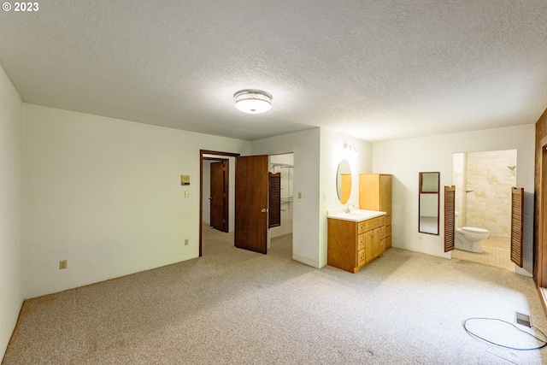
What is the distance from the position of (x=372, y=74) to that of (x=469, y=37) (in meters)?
0.65

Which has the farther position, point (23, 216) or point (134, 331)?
point (23, 216)

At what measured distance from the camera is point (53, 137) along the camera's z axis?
9.70ft

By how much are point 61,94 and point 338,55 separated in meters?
2.80

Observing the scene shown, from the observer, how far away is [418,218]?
4.74 metres

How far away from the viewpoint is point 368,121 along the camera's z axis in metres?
3.54

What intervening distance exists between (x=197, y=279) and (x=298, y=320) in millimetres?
1682

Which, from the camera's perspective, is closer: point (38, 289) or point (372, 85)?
point (372, 85)

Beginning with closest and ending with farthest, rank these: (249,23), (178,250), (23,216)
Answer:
(249,23) < (23,216) < (178,250)

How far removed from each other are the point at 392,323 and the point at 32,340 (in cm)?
336

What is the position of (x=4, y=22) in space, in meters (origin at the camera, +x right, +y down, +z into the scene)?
(-1.52, -0.90, 1.34)

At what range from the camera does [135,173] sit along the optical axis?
11.9ft

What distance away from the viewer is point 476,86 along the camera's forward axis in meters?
2.18

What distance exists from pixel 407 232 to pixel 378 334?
10.6ft

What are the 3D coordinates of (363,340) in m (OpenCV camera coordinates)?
(0.81, 1.42, 2.13)

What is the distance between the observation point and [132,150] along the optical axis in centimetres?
361

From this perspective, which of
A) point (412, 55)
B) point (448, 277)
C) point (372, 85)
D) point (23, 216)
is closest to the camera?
point (412, 55)

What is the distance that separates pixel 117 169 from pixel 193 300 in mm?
2169

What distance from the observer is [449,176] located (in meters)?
4.38

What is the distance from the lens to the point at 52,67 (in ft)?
6.16

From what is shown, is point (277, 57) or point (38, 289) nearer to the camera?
point (277, 57)

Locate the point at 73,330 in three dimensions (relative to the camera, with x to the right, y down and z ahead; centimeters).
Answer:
(-191, 141, 226)

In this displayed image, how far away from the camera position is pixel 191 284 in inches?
128
